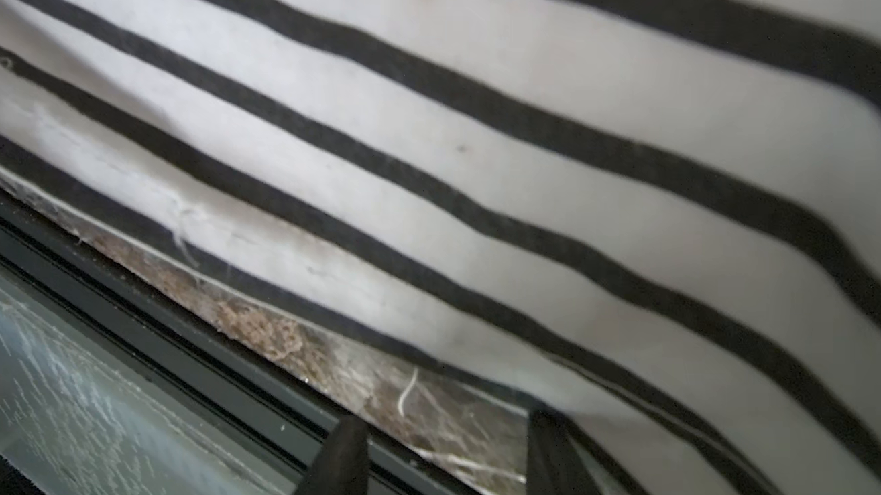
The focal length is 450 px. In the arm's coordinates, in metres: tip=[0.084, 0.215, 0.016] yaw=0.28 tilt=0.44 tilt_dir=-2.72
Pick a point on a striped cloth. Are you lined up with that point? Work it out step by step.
Striped cloth: pixel (605, 90)
Spot straight below the gripper: (468, 398)
Offset right in the image ≈ 0.018 m
Offset up in the image ≈ 0.072 m
Image right, in the arm's axes = (cos(yaw), sin(yaw)) = (cos(0.28), sin(0.28)) = (0.961, 0.276)
Image up, in the arm's axes = (-sin(yaw), cos(yaw)) = (-0.276, 0.961)
Move = offset right × image right + offset up × image up = 0.018 × (0.961, 0.276) + 0.072 × (-0.276, 0.961) = (-0.003, 0.074) m
Target = tip + move = (0.084, 0.215) + (-0.003, 0.074) = (0.081, 0.289) m
Length of the move = √((-0.003)² + 0.074²) = 0.074 m
Lined up (within 0.02 m)? 0.074 ≥ 0.02, so no
